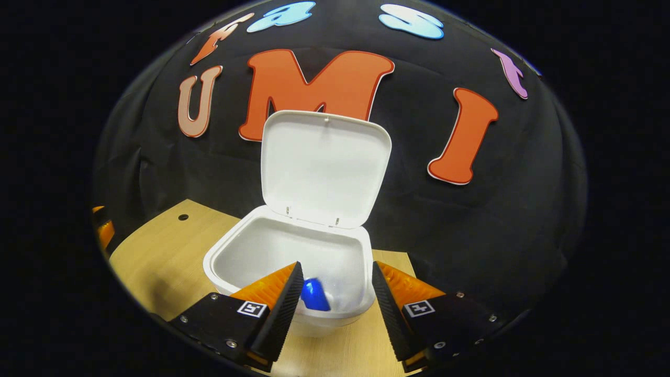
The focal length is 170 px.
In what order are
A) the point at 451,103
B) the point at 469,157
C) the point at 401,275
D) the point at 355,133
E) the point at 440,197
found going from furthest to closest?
the point at 440,197, the point at 469,157, the point at 451,103, the point at 355,133, the point at 401,275

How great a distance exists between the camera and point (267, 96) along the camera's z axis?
0.954 feet

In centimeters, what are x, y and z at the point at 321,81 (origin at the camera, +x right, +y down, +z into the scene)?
(-3.0, -25.4, 26.5)

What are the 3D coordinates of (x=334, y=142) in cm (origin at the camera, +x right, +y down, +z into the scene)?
(-0.3, -7.7, 21.3)

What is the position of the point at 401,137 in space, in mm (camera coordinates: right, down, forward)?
(141, -136, 325)

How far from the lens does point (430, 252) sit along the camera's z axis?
1.718ft

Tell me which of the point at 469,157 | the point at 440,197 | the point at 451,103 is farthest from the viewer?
the point at 440,197

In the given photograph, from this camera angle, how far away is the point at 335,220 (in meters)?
0.272

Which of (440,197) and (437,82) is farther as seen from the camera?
(440,197)

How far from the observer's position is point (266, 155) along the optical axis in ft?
0.771

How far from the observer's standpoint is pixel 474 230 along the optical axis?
409mm

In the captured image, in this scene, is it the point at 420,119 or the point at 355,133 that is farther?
the point at 420,119

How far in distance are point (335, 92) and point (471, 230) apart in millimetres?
605

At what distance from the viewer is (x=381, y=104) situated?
0.945 feet

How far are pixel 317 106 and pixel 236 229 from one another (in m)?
0.297

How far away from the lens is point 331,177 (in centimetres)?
24.1

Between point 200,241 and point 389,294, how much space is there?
606mm

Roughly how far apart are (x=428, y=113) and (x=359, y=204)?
0.884 ft

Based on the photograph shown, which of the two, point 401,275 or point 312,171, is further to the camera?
point 312,171

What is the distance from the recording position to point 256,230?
0.253 meters

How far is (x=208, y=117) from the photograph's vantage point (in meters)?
0.332

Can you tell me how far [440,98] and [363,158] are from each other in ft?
0.860

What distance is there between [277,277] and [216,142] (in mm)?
480
